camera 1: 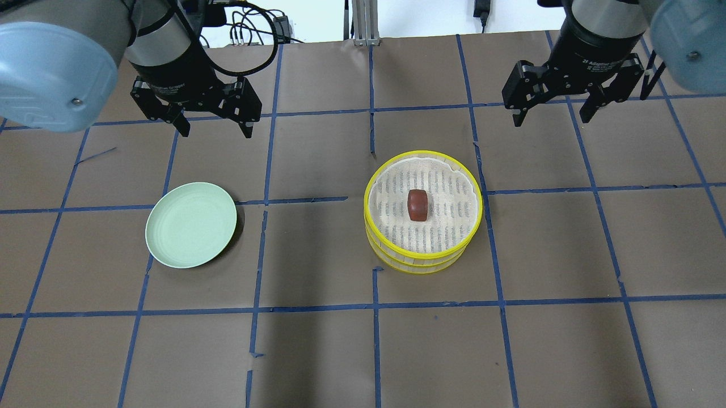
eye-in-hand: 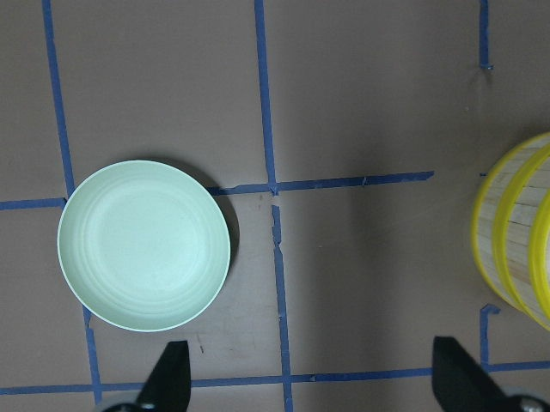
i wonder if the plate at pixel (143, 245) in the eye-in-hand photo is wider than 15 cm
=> yes
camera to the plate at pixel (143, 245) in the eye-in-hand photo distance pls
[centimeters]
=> 47.6 cm
